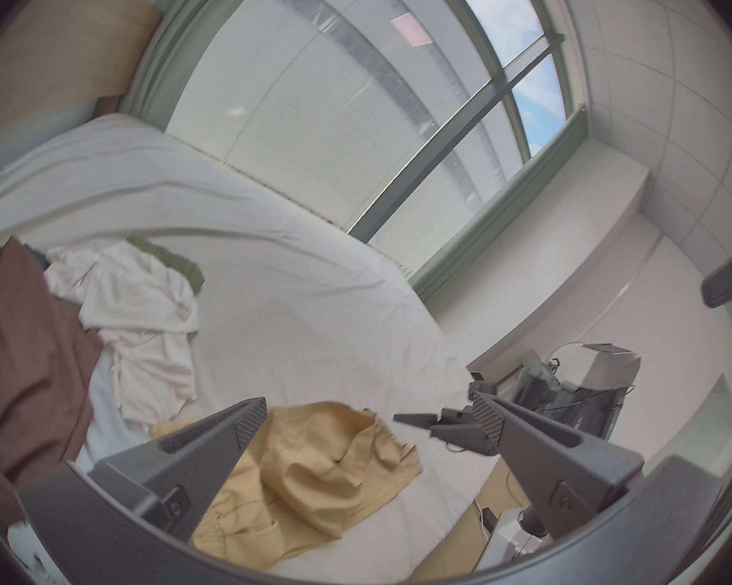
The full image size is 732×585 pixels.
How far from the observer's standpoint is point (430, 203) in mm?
1557

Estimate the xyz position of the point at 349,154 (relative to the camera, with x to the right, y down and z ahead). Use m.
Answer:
(-0.097, -0.824, 1.176)

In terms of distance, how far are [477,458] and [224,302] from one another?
87.5 cm

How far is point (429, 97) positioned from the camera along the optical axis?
1065 mm

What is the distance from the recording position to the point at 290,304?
542 millimetres

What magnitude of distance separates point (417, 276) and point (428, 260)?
169 mm

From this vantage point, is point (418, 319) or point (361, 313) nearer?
point (361, 313)

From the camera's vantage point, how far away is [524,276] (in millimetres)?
1725

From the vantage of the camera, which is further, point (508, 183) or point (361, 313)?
point (508, 183)

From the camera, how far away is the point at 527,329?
6.451ft

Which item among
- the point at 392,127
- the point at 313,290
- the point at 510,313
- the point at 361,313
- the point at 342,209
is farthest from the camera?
the point at 510,313

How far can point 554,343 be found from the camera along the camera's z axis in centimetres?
193.6

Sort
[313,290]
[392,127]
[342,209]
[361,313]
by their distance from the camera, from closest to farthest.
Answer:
[313,290], [361,313], [392,127], [342,209]

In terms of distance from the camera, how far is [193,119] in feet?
2.264

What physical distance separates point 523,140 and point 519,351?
85.06 inches

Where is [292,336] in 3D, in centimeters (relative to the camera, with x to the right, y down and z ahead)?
(-16.3, 9.9, 47.0)

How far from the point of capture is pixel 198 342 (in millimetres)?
304

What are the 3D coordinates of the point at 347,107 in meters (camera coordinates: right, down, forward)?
(-0.099, -1.005, 0.976)

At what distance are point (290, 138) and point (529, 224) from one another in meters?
2.118

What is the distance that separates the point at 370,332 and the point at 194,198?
0.698 meters

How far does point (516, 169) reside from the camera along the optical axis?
64.16 inches

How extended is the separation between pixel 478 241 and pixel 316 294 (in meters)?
1.765

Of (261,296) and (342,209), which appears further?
(342,209)
